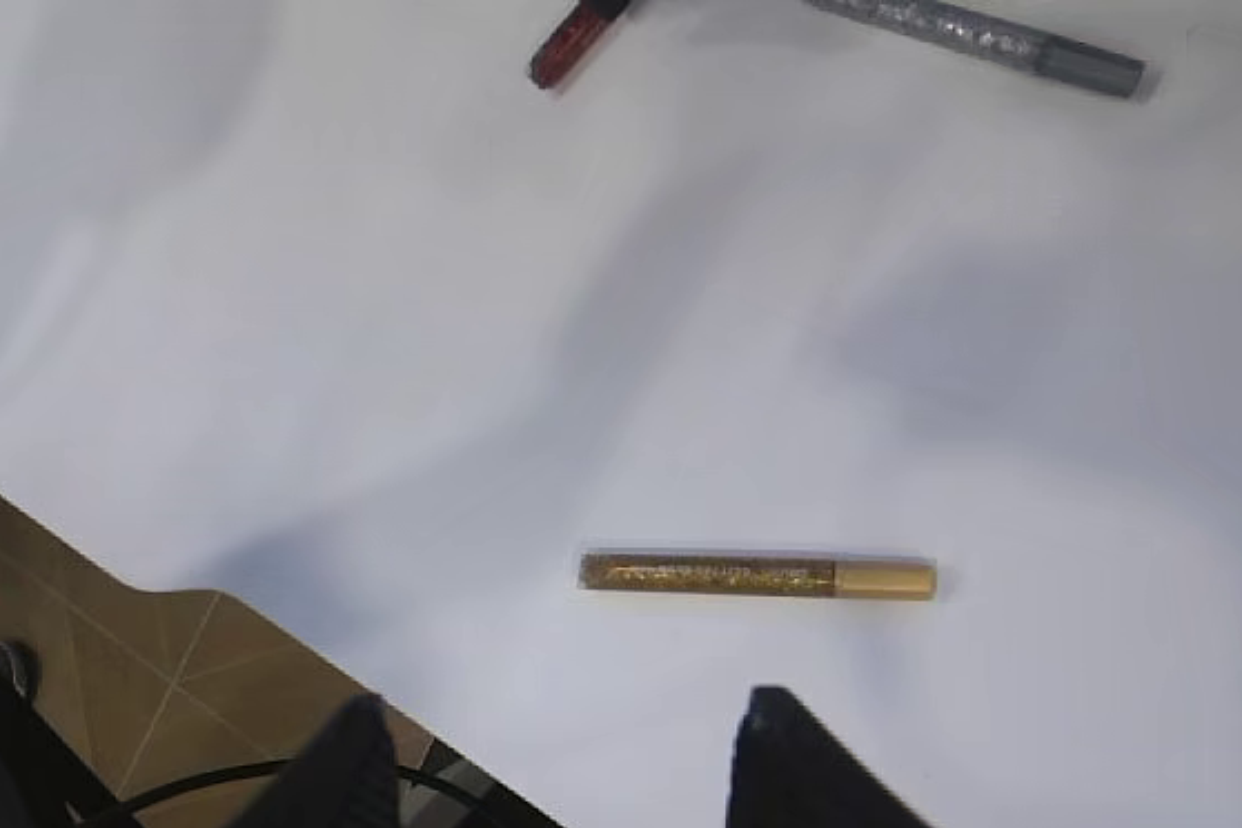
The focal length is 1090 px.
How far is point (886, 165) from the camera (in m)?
0.41
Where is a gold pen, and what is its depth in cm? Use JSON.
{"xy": [757, 577], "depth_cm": 39.6}
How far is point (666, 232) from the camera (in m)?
0.43
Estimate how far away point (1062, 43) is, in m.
0.38
